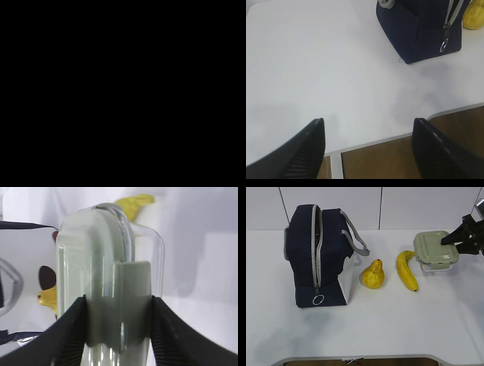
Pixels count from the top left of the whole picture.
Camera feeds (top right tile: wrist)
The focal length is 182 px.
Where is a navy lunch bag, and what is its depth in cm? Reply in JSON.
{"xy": [420, 30], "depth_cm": 34.8}
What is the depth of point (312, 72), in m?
0.451
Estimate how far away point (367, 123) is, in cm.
35.7
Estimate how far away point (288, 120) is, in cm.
37.7
